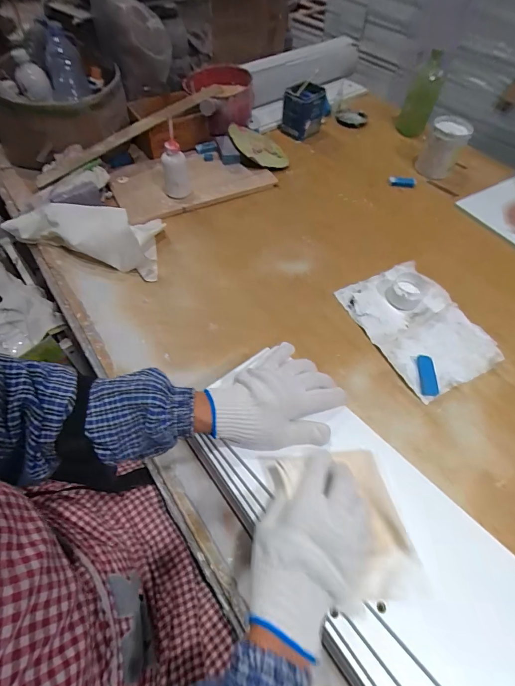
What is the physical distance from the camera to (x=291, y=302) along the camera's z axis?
0.692 meters

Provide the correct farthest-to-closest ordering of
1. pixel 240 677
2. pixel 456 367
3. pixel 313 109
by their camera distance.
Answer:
pixel 313 109, pixel 456 367, pixel 240 677

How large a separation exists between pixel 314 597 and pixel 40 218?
2.725ft

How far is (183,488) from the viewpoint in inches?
18.97

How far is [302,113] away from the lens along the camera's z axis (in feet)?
3.333

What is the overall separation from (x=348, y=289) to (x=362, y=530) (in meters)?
0.495

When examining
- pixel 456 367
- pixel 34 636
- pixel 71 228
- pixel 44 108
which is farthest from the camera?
pixel 44 108

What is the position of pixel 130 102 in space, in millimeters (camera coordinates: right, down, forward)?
(-370, -699, 1002)

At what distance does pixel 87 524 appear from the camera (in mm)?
441

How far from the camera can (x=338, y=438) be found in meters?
0.411

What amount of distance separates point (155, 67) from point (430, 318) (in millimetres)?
921

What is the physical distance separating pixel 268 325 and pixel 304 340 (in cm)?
7.3

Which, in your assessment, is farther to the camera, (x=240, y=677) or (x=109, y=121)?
(x=109, y=121)

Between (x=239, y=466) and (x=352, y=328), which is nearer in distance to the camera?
(x=239, y=466)

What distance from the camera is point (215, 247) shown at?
773 millimetres

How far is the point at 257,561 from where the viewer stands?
0.304m

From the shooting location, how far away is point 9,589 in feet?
0.673

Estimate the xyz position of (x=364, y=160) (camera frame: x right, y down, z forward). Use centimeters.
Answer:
(30.5, -52.2, 98.2)

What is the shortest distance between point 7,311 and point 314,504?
38.86 inches

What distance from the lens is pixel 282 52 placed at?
1.178m

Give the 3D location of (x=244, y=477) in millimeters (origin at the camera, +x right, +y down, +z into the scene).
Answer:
(-15, 154, 396)

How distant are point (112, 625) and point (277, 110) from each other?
1378mm

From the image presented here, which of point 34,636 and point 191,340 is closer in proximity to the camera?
point 34,636
